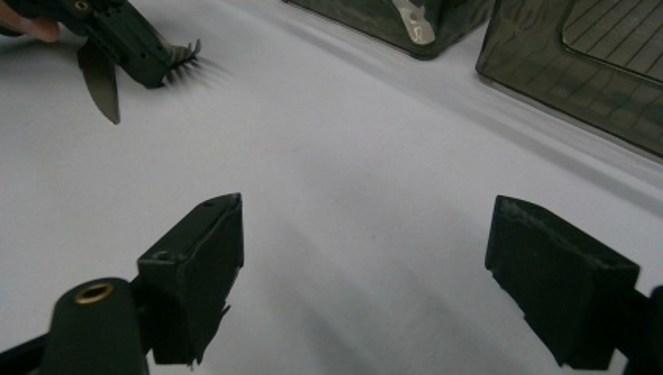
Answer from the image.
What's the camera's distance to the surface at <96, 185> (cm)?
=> Roughly 16.7 cm.
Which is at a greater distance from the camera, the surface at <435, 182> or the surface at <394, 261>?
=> The surface at <435, 182>.
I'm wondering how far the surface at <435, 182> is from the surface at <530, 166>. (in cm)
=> Roughly 4.3 cm.
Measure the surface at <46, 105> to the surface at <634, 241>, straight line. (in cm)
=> Roughly 31.2 cm.
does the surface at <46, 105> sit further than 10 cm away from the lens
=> Yes.
